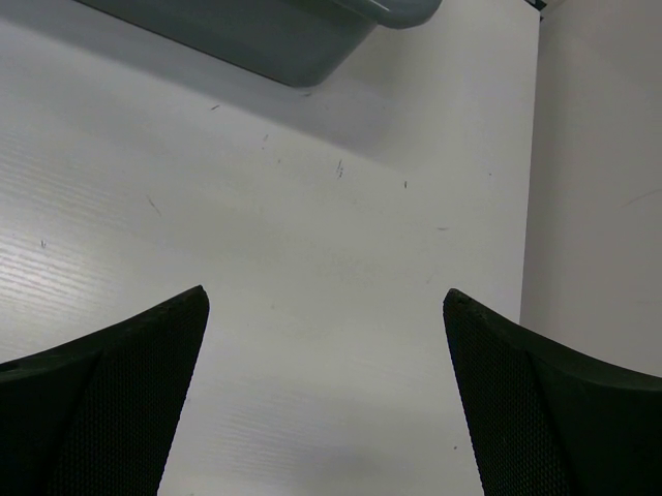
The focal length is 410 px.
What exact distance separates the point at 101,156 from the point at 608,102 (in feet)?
1.65

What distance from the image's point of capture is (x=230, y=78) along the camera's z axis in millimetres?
336

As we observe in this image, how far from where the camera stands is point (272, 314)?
310 millimetres

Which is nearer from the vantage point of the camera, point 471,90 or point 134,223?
point 134,223

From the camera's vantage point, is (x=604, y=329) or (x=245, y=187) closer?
(x=245, y=187)

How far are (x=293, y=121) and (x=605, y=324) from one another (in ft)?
1.11

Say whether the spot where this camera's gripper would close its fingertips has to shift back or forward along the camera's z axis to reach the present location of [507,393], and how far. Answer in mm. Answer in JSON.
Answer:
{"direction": "back", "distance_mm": 58}

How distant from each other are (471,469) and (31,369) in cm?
37.3

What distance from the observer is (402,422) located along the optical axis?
337 millimetres

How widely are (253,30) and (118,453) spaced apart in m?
0.29

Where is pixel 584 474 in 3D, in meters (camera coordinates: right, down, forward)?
(0.041, 0.038, 0.066)

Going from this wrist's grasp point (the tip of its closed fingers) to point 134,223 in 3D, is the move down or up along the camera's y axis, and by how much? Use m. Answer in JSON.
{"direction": "up", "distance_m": 0.034}

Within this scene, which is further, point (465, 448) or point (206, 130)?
point (465, 448)

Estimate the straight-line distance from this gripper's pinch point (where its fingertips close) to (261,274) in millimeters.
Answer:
173

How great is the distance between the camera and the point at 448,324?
14.1cm

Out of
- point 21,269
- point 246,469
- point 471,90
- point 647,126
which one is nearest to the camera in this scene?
point 21,269

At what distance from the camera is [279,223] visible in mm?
328

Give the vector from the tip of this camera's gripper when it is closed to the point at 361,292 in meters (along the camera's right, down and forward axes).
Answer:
(0.024, 0.022, 0.197)

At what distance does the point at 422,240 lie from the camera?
0.39 metres

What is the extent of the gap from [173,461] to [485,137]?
42.3cm

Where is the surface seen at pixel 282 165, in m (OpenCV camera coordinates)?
(-0.048, -0.066, 0.340)

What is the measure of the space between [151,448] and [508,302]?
1.250 feet

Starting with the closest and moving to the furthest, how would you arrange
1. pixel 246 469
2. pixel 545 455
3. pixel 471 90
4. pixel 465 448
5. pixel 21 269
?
pixel 545 455 → pixel 21 269 → pixel 246 469 → pixel 465 448 → pixel 471 90

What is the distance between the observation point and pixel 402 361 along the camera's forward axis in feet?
1.15

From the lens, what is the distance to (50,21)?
0.29 meters

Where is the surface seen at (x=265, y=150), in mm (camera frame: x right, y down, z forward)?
(-62, -78, 336)

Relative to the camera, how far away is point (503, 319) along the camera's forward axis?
0.363 ft
